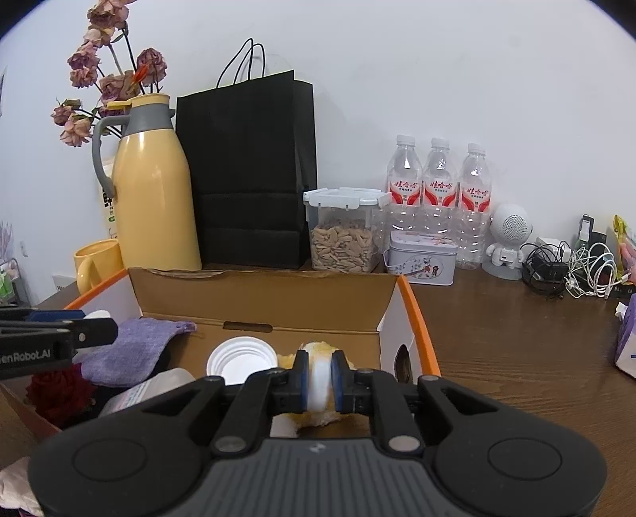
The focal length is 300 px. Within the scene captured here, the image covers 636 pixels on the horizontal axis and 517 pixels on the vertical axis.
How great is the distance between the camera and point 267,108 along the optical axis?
400mm

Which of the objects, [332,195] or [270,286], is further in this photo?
[332,195]

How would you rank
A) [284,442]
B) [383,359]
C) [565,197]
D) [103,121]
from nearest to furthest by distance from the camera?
[284,442] → [383,359] → [103,121] → [565,197]

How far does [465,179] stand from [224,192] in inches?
16.59

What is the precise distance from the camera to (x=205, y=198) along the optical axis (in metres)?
0.497

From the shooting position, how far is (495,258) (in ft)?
1.568

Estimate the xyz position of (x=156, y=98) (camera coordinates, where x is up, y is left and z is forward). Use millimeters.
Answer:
(291, 252, 337)

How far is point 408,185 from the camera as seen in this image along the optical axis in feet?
1.513

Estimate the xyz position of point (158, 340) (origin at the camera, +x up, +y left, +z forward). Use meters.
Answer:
(-0.051, 0.155, 0.253)

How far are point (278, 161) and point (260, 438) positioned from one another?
44.1 centimetres

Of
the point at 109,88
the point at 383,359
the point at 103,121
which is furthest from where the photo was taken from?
the point at 109,88

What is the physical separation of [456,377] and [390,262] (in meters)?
0.233

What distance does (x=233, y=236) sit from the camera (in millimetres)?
508

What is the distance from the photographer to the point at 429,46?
37.9 cm

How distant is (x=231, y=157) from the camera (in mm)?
456

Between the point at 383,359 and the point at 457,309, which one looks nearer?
the point at 383,359

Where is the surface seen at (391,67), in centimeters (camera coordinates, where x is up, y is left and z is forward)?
(40.0, -13.2, 41.9)

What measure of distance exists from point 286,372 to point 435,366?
0.326ft

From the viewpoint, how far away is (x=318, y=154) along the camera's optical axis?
524 mm

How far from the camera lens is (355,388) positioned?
0.304ft

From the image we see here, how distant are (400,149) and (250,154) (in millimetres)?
258

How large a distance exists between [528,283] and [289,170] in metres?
0.453

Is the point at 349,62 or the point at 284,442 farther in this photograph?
the point at 349,62
